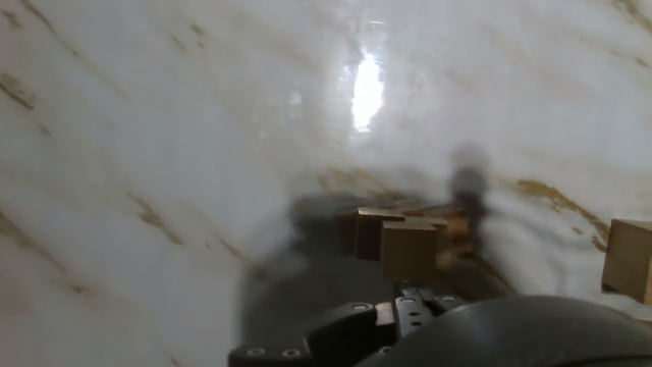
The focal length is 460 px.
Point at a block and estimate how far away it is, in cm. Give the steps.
Position in the image: (628, 260)
Endpoints: (627, 220), (627, 295)
Span in pixels = 295 - 220 = 75 px
True span: about 5.1 cm
Distance from the camera = focal length * true span / span in pixels = 460 * 5.1 / 75 = 31.3 cm
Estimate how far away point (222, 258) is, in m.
0.352
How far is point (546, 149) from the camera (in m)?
0.339
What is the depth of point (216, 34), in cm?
33.6
